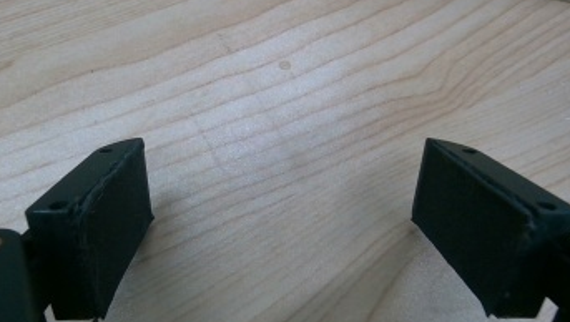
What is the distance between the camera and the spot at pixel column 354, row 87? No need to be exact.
5 inches
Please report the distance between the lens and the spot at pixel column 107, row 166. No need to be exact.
3 inches
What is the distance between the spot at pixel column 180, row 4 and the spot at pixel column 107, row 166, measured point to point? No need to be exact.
3 inches
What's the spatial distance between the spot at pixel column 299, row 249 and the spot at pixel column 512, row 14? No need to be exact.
5 inches
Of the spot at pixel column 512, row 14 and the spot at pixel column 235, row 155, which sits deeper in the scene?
the spot at pixel column 512, row 14
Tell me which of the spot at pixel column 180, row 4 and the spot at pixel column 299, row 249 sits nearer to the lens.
the spot at pixel column 299, row 249
